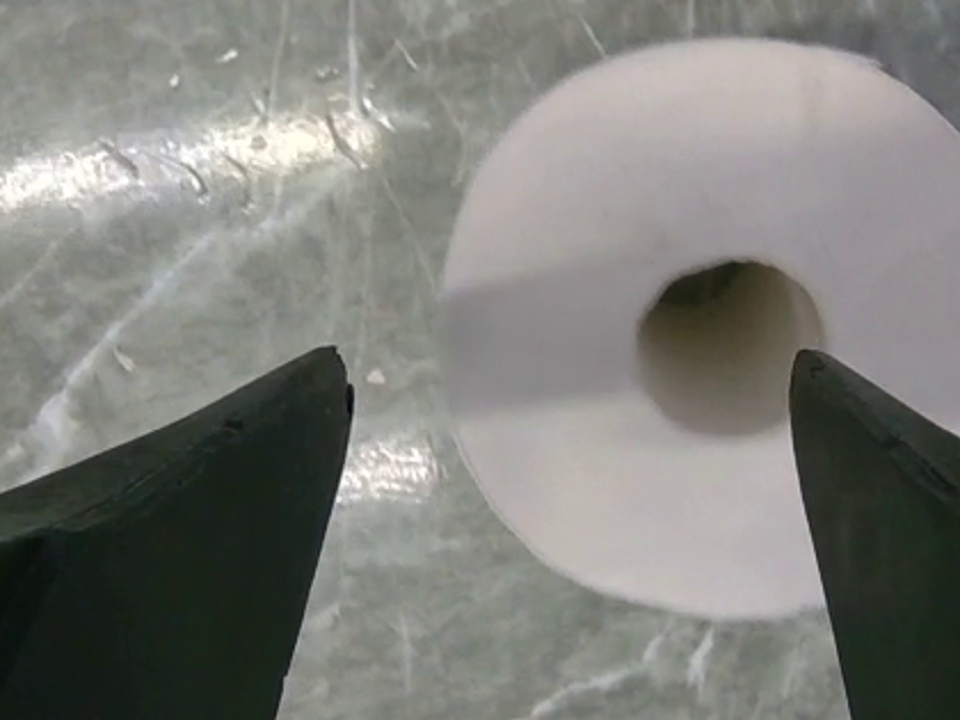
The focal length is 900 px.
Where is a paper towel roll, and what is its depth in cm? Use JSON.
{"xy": [618, 392], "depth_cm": 16.4}
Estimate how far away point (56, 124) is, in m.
0.258
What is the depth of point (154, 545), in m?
0.085
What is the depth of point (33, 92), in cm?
25.6
